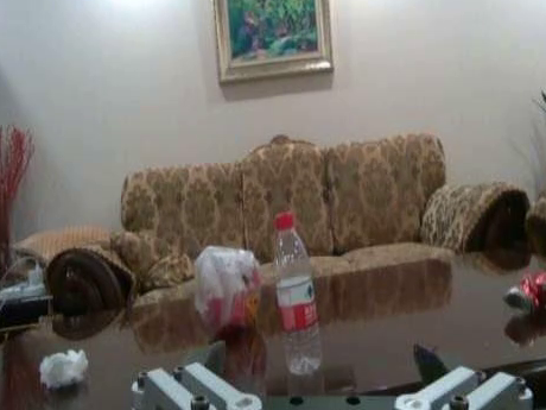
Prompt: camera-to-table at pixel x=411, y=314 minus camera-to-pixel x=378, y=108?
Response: Roughly -1.92 meters.

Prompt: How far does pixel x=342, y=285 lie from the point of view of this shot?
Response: It's 1.20 meters away.

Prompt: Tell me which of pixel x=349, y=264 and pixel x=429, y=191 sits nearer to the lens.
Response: Pixel x=349, y=264, I think.

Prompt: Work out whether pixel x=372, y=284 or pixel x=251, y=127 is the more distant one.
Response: Farther: pixel x=251, y=127

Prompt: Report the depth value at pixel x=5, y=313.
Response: Depth: 1.89 meters.

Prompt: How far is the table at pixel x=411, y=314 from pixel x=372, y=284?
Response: ~0.31 meters

